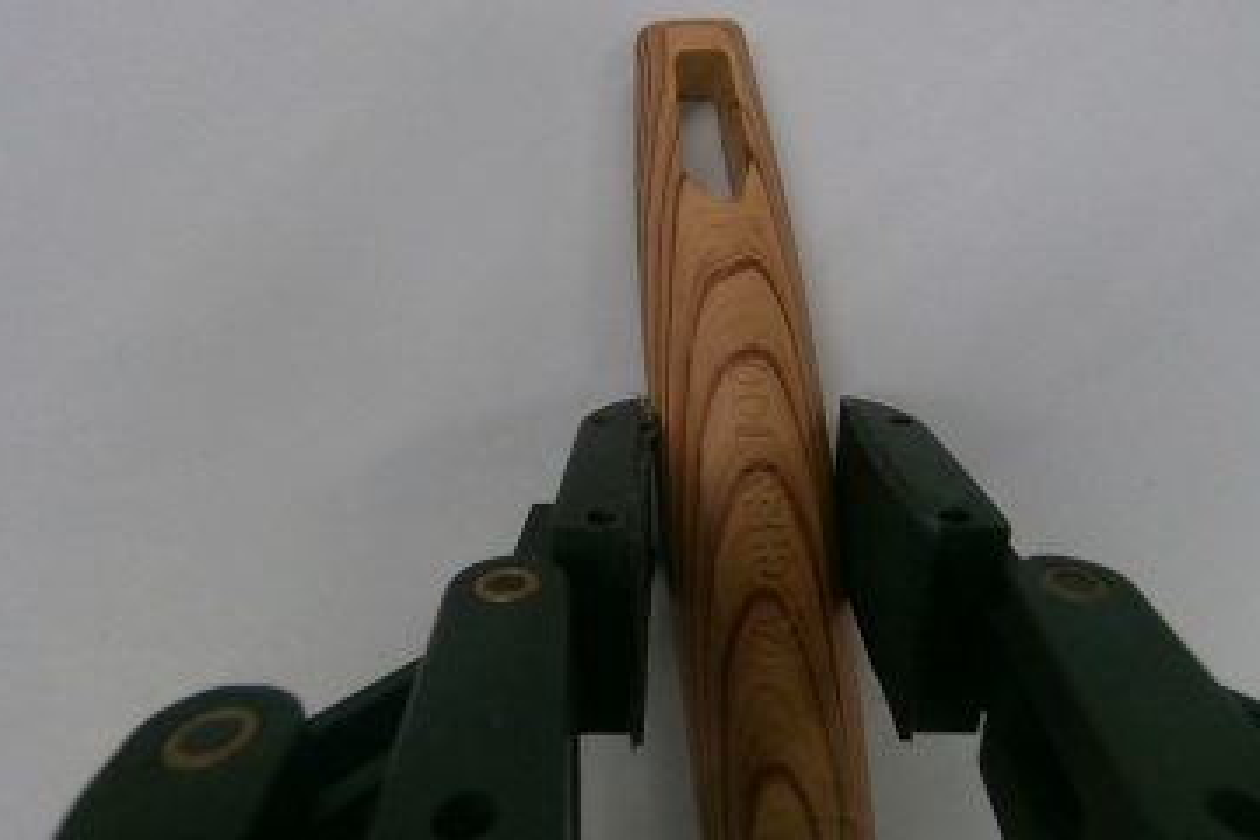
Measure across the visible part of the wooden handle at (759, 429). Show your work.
True size ≈ 1.9 cm
Endpoints: (663, 441), (823, 422)
Size in the image = √((823 - 663)² + (441 - 422)²) = 161 px
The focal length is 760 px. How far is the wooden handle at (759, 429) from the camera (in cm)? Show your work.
Distance from the camera = focal length · true size / size in the image = 760 · 1.9 / 161 = 9.0 cm
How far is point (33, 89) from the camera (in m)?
0.119
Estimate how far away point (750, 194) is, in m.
0.093
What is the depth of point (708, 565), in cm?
8.6
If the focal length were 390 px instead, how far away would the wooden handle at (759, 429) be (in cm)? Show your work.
Distance from the camera = focal length · true size / size in the image = 390 · 1.9 / 161 = 4.6 cm
